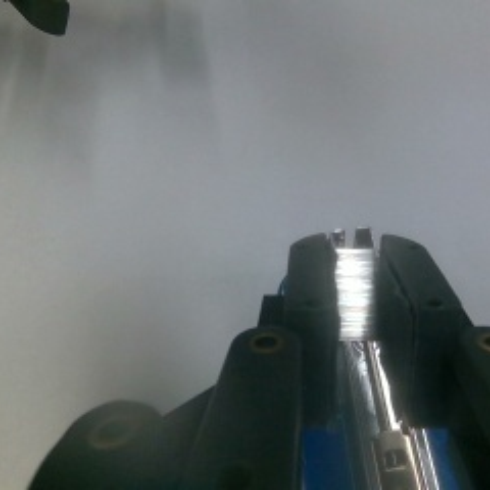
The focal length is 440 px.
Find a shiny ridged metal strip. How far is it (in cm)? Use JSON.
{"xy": [352, 292], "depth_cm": 9.8}
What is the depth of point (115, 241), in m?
0.20
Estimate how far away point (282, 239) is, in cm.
19.8
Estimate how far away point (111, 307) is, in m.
0.18
